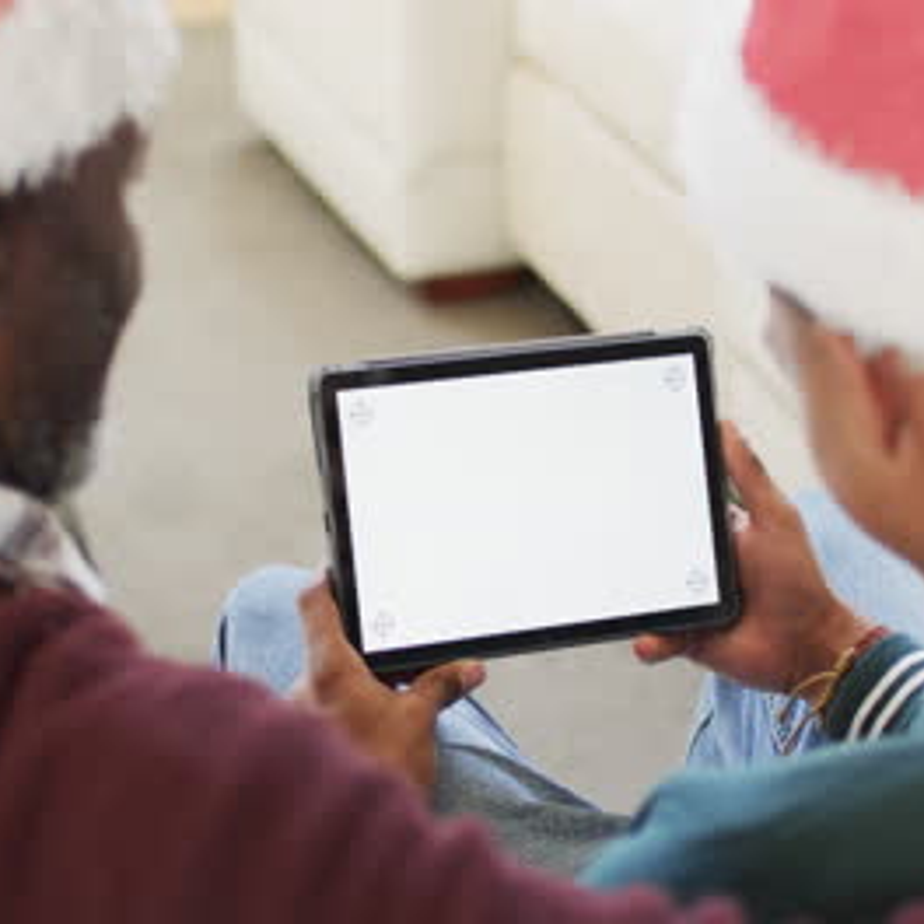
**Question:** From this photo, how wide is the tablet bezel at (509, 365), in m?
**Answer:** That'd be about 0.24 m.

**Question:** Give the depth of the tablet bezel at (509, 365) relative to the camera. Give it in m.
**Answer:** Its depth is about 1.89 m.

